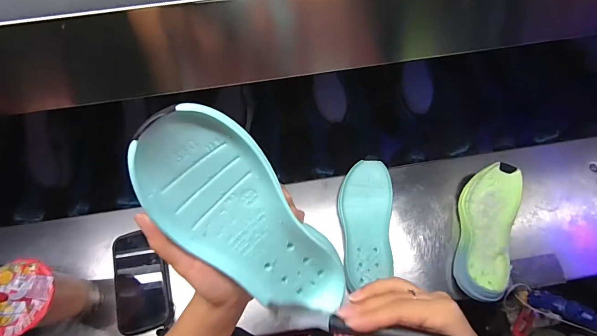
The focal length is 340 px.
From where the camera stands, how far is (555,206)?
0.588m

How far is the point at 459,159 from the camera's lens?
0.646 metres

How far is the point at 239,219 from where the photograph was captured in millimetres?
267

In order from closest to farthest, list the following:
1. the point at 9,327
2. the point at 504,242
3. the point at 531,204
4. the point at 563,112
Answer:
the point at 9,327, the point at 504,242, the point at 531,204, the point at 563,112

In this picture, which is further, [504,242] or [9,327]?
[504,242]

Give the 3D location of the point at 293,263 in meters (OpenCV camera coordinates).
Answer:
(-0.004, 0.083, 0.298)

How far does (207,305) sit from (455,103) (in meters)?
0.625

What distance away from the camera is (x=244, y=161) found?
25.2 centimetres

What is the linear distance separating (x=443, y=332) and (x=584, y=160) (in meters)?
0.599

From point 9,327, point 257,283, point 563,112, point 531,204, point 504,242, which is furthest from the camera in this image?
point 563,112

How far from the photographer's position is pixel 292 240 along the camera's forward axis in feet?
0.951

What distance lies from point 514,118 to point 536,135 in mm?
65

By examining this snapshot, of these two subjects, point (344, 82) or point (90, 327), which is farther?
point (344, 82)

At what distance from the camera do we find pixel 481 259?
0.534 m

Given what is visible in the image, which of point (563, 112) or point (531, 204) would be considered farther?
point (563, 112)

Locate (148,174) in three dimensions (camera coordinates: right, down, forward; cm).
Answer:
(-9.6, 0.4, 22.2)

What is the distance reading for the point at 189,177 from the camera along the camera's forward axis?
240mm

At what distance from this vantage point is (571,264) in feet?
1.803

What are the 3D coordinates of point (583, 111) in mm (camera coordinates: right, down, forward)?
(594, -118, 682)

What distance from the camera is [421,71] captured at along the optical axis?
2.318 ft

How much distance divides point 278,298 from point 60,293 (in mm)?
377

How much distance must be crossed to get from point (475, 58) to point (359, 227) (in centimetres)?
42.4

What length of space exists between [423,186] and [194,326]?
0.462 meters
